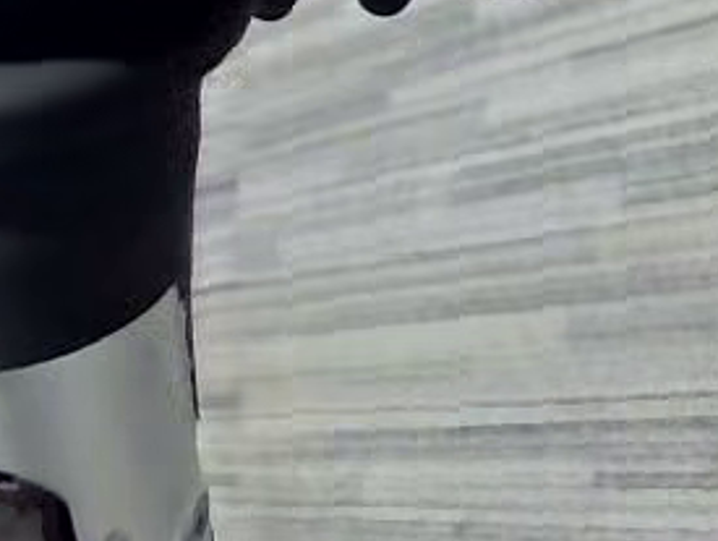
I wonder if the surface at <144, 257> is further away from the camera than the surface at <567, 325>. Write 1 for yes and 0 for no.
0
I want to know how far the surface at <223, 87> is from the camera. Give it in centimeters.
~98.0 cm
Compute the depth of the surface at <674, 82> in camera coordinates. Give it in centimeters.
~68.3 cm
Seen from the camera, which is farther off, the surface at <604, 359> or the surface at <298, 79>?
The surface at <298, 79>
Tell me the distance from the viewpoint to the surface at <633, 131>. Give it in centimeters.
~69.3 cm
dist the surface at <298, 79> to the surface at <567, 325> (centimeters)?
~42.3 cm
